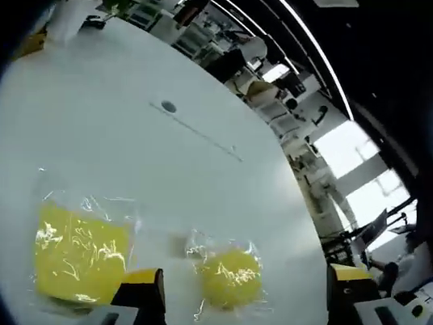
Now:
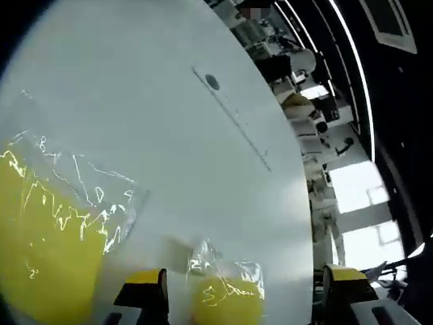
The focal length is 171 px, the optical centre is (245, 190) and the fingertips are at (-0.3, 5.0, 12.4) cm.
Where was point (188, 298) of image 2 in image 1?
[192, 276]
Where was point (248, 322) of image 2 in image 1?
[250, 288]
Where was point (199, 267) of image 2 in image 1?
[196, 250]
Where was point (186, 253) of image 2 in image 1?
[183, 242]
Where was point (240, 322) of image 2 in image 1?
[242, 289]
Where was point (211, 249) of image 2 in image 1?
[201, 234]
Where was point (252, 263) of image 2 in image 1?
[245, 241]
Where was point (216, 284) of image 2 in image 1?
[213, 261]
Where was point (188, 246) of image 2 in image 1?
[183, 237]
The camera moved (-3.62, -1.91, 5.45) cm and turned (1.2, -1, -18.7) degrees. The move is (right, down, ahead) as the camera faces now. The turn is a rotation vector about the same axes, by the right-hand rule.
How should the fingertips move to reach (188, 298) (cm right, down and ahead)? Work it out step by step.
Same point in image 1: (192, 276)
Lens distortion: too large to triangulate
Estimated depth ≈ 13.4 cm
Right of the camera ≈ -5.5 cm
Down from the camera ≈ 10.4 cm
From the fingertips = (right, down, depth) − fingertips = (-5.5, 10.4, 13.4) − (-0.3, 5.0, 12.4) = (-5.2, 5.4, 1.0) cm
Between the fingers? no
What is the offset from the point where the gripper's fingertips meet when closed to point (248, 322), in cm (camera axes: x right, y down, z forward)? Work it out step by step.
Same point in image 1: (250, 288)
Lens distortion: too large to triangulate
Estimated depth ≈ 13.8 cm
Right of the camera ≈ 0.3 cm
Down from the camera ≈ 13.7 cm
From the fingertips = (right, down, depth) − fingertips = (0.3, 13.7, 13.8) − (-0.3, 5.0, 12.4) = (0.6, 8.7, 1.4) cm
Between the fingers? no
